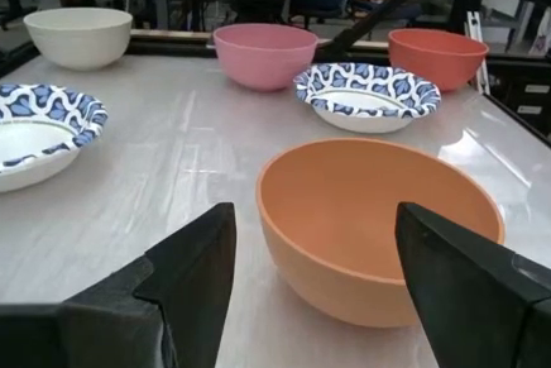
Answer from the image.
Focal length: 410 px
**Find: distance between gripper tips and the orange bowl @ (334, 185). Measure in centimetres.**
Looks like 22.6 cm.

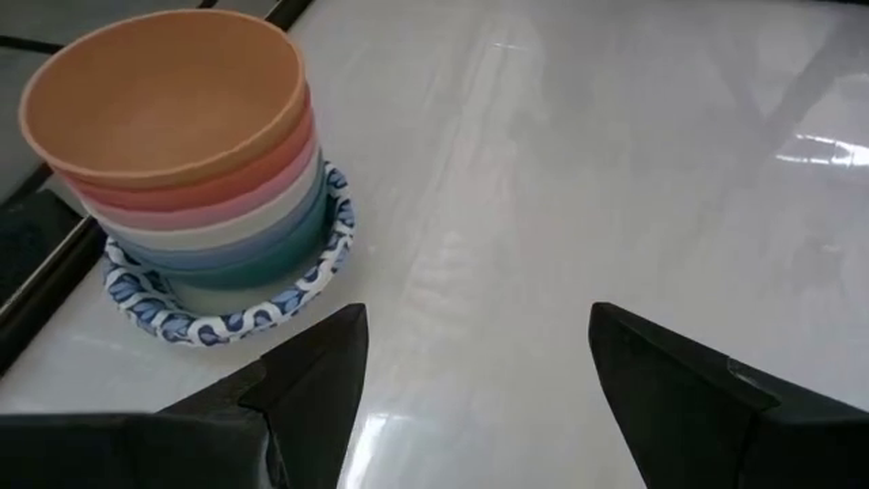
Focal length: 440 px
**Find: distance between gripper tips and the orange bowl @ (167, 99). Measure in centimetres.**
Looks like 32.0 cm.

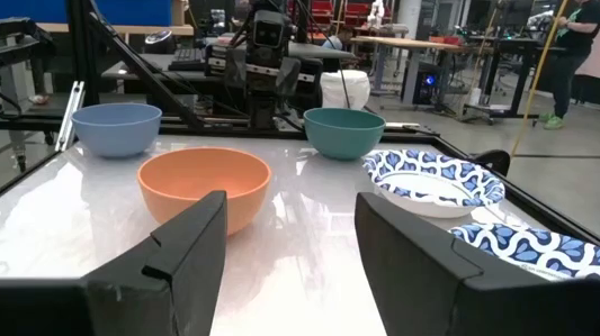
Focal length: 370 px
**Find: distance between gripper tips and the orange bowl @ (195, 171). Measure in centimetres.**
Looks like 41.6 cm.

